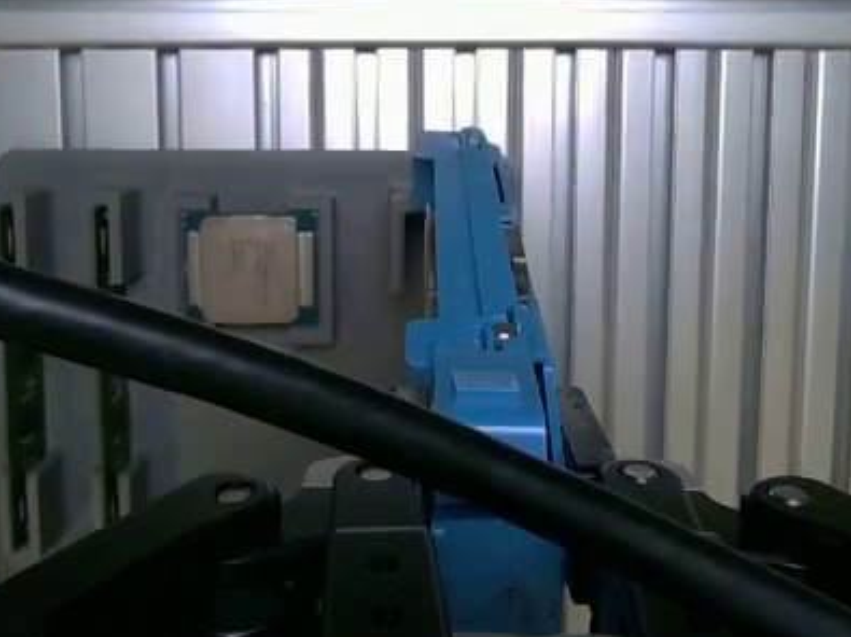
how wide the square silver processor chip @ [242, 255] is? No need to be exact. 4 centimetres
